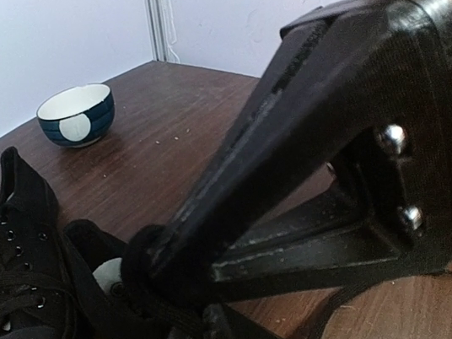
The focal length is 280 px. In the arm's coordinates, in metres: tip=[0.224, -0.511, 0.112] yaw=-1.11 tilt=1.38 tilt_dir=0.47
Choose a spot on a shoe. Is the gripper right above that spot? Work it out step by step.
Shoe: at (28, 320)
Where the gripper would land: (201, 315)
Gap right in the image ≈ -0.111 m
Gap up in the image ≈ 0.012 m
Image right, in the arm's axes = (cos(yaw), sin(yaw)) = (cos(-1.11), sin(-1.11)) = (0.445, -0.896)
Image up, in the arm's axes = (-sin(yaw), cos(yaw)) = (0.896, 0.445)
Move = gap right × image right + gap up × image up = -0.111 × (0.445, -0.896) + 0.012 × (0.896, 0.445) = (-0.039, 0.105) m
Target = tip + move = (0.224, -0.511) + (-0.039, 0.105) = (0.185, -0.406) m
Distance to move = √((-0.039)² + 0.105²) = 0.112 m
Lined up (within 0.02 m)? 0.112 ≥ 0.02, so no
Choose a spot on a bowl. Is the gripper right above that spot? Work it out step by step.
Bowl: at (75, 117)
Where the gripper would land: (201, 315)
Gap right in the image ≈ -0.157 m
Gap up in the image ≈ 0.254 m
Image right, in the arm's axes = (cos(yaw), sin(yaw)) = (cos(-1.11), sin(-1.11)) = (0.445, -0.896)
Image up, in the arm's axes = (-sin(yaw), cos(yaw)) = (0.896, 0.445)
Move = gap right × image right + gap up × image up = -0.157 × (0.445, -0.896) + 0.254 × (0.896, 0.445) = (0.158, 0.254) m
Target = tip + move = (0.224, -0.511) + (0.158, 0.254) = (0.382, -0.257) m
Distance to move = √(0.158² + 0.254²) = 0.299 m
Lined up (within 0.02 m)? 0.299 ≥ 0.02, so no
